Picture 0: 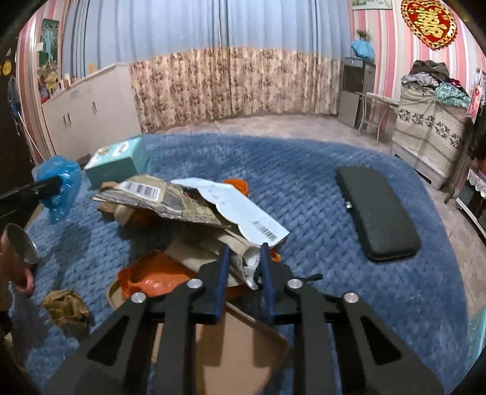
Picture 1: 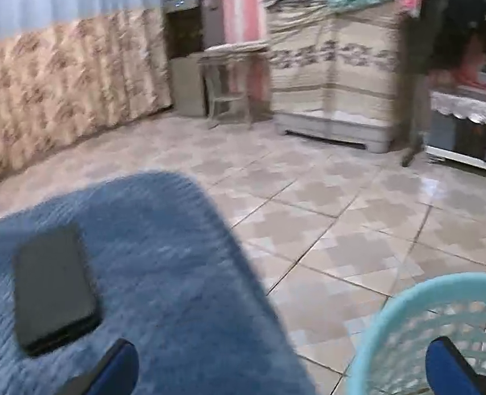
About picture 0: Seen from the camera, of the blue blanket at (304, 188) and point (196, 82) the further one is point (196, 82).
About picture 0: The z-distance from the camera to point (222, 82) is 6.2 ft.
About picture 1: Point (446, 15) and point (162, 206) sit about 5.2 ft from each other.
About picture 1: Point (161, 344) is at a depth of 0.7 ft.
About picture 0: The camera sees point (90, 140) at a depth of 4.2 ft.
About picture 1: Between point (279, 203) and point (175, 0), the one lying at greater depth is point (175, 0).
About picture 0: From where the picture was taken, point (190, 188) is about 0.6 ft away.
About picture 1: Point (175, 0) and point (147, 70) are 2.1 ft apart.
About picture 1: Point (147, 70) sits 9.1 ft from the camera.
